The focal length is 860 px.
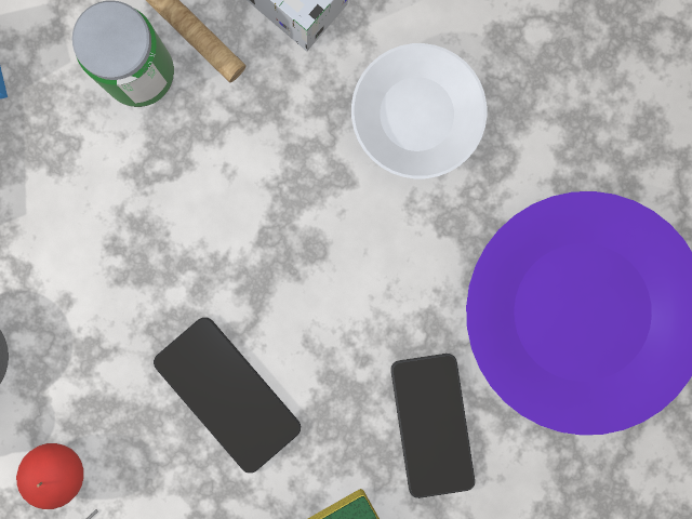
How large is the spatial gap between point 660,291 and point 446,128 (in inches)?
11.07

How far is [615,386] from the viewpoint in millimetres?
909

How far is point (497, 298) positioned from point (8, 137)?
1.766 ft

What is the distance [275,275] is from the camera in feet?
2.964

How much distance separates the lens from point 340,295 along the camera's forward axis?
35.67 inches

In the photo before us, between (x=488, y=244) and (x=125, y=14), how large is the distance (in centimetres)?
41.9

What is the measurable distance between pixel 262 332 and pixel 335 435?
132 mm

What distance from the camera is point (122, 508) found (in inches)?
35.14

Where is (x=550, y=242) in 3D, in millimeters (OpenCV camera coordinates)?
(214, -18, 910)

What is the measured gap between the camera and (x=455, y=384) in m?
0.902

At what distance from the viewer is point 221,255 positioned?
0.901 meters

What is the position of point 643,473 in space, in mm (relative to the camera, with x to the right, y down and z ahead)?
(312, 224, 917)

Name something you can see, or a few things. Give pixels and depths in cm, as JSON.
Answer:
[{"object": "phone", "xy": [433, 425], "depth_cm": 90.0}]

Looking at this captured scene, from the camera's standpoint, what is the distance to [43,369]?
0.891m

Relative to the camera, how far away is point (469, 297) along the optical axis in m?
0.892
